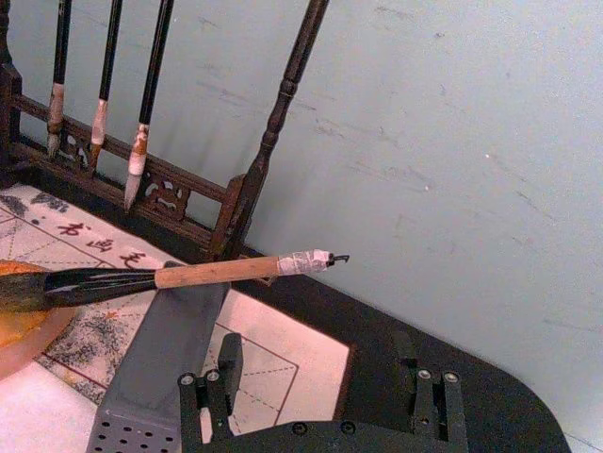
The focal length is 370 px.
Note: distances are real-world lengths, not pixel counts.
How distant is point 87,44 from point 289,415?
459 mm

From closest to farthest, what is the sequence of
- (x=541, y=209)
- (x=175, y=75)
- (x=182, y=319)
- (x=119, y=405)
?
(x=119, y=405)
(x=182, y=319)
(x=541, y=209)
(x=175, y=75)

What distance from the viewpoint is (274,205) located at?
0.440 m

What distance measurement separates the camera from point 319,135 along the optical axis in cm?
39.6

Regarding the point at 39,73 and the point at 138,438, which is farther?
the point at 39,73

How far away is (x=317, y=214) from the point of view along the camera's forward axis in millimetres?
429

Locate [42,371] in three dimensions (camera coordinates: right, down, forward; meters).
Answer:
(-0.165, 0.093, 0.236)

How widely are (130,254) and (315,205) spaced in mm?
201

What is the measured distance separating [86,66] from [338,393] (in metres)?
0.462

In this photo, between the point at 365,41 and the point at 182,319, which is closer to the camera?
the point at 182,319

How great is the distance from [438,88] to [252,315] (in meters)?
0.278

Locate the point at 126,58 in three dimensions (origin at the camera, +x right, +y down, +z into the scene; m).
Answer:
(-0.200, -0.196, 0.426)

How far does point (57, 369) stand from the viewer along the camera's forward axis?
0.243 meters

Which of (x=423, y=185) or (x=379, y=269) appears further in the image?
(x=379, y=269)

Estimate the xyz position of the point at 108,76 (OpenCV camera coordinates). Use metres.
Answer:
(-0.152, -0.120, 0.294)

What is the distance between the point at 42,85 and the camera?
1.539ft

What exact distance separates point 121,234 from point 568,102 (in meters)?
0.443

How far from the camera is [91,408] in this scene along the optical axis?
22.8 centimetres

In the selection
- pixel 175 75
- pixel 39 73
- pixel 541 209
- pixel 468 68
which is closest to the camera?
pixel 468 68

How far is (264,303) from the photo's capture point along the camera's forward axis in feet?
1.227

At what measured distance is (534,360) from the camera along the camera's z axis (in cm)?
41.8

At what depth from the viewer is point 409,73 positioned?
35.1 cm

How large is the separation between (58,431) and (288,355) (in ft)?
0.565
